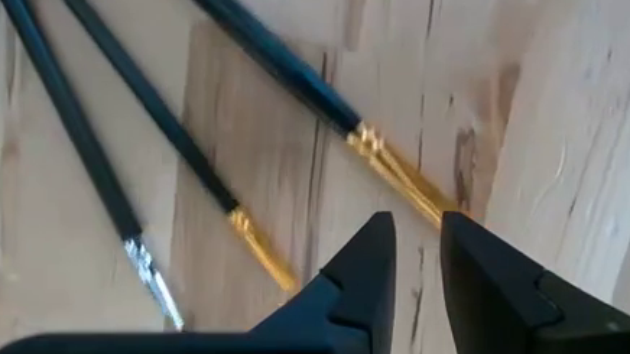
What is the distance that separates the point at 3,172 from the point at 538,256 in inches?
6.01

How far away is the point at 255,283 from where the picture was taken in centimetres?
14.2

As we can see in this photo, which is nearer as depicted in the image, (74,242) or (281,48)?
(281,48)

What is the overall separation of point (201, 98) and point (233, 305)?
0.061 meters

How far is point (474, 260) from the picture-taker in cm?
7.5

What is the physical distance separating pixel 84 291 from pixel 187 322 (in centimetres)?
3.1

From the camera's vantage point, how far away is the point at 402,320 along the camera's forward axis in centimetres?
14.0

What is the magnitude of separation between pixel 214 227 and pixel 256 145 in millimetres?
27

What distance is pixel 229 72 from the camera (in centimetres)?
12.6

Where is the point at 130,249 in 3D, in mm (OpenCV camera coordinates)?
(-52, 20, 143)

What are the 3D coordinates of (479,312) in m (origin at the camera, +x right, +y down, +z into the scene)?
(0.027, 0.022, 0.075)

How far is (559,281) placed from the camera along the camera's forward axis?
0.218 ft

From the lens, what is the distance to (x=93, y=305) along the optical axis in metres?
0.150

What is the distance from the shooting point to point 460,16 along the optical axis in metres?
0.115

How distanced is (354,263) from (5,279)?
123mm

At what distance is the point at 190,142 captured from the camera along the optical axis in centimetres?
13.2

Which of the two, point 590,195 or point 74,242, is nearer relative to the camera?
point 590,195

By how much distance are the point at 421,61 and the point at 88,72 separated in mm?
88

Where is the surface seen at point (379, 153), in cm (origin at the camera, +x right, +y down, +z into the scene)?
(1.8, -0.6, 12.7)

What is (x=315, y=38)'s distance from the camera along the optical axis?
0.397 feet
